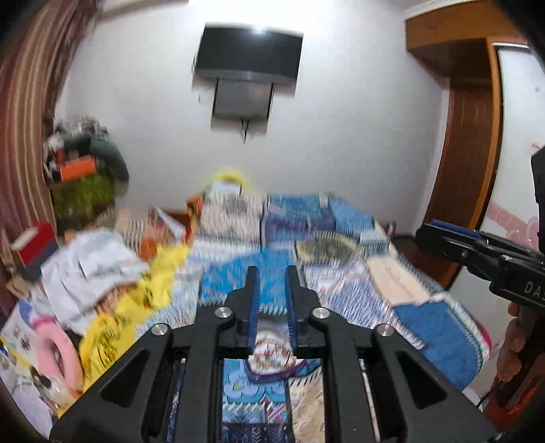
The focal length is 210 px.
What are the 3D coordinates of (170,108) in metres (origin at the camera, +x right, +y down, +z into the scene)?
(-0.757, -0.830, 1.256)

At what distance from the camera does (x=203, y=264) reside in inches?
22.80

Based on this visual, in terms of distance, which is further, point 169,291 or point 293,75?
point 293,75

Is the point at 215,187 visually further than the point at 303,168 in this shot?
No

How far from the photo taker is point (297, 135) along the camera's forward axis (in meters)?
1.500

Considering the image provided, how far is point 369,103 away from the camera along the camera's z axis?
56.73 inches

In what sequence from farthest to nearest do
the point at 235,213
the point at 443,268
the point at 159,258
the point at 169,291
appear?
the point at 443,268 → the point at 235,213 → the point at 159,258 → the point at 169,291

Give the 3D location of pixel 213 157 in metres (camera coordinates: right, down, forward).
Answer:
(-0.439, -0.480, 1.480)

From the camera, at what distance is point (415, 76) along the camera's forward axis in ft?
4.383

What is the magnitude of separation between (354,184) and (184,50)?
1.815 meters

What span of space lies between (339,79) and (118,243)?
181.9 cm

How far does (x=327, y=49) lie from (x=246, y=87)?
76.2 cm

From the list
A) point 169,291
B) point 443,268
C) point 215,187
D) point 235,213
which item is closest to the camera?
point 169,291

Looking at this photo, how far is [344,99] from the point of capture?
1410 mm

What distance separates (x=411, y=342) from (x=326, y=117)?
5.222 ft

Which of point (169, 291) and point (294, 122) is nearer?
point (169, 291)

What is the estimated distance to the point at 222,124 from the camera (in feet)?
4.540

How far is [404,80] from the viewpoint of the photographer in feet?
4.448

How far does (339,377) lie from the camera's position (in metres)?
0.048

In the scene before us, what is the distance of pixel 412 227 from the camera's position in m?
2.110

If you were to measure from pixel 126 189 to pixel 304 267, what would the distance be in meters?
1.651

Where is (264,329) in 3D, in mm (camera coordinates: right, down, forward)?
(-13, 173, 304)

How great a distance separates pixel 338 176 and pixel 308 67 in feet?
3.093
